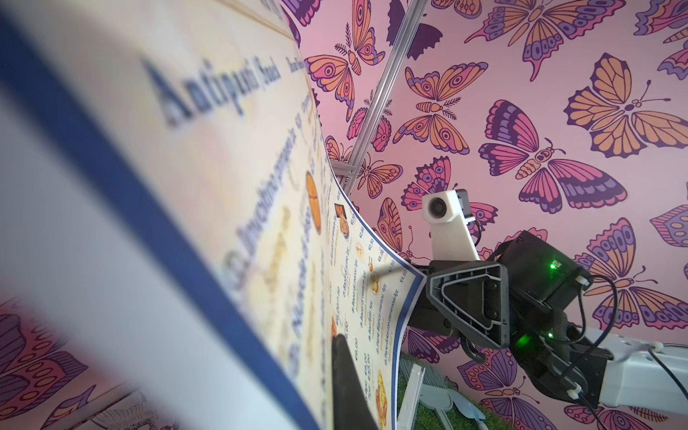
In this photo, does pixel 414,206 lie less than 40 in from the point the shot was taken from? yes
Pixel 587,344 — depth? 27.0 cm
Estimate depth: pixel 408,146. 70.3 cm
